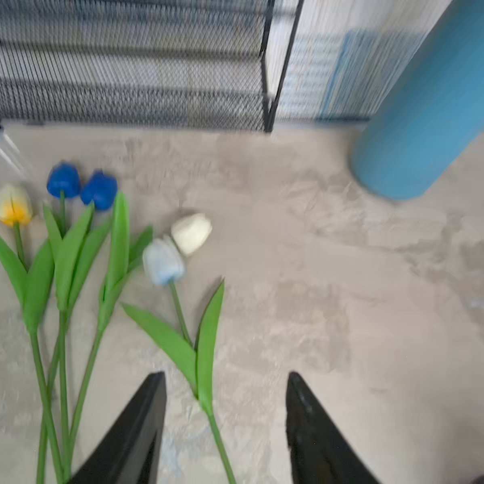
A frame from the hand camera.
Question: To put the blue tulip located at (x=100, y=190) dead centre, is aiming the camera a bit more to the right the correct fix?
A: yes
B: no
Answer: B

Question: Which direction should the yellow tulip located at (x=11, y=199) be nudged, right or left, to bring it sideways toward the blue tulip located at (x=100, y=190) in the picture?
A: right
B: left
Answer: A

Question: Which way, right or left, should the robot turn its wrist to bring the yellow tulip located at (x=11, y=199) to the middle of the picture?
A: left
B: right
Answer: A

